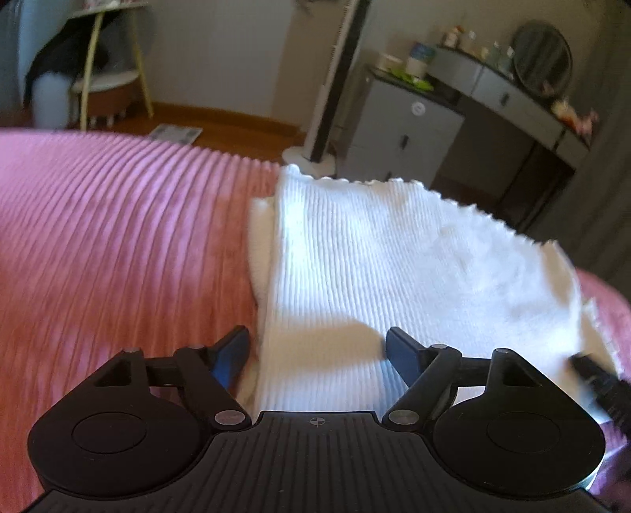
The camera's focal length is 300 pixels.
When the white ribbed knit garment seen at column 394, row 252 and the point at column 115, row 128 are compared by distance to the camera, the closer is the white ribbed knit garment seen at column 394, row 252.
Between the point at column 461, row 305 and the point at column 213, row 319, the one that lies farther from the camera is the point at column 461, row 305.
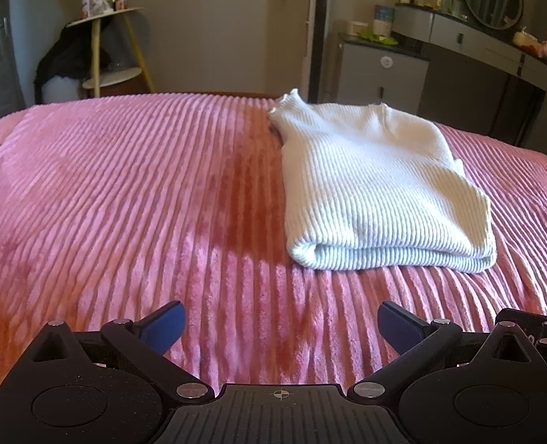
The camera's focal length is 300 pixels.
When the point at column 125, row 328 and the point at column 279, row 258 are compared by distance to the camera, the closer is the point at column 125, row 328.
Between the point at column 361, row 150 and the point at column 490, row 240, the one that lies farther from the camera is the point at column 361, row 150.
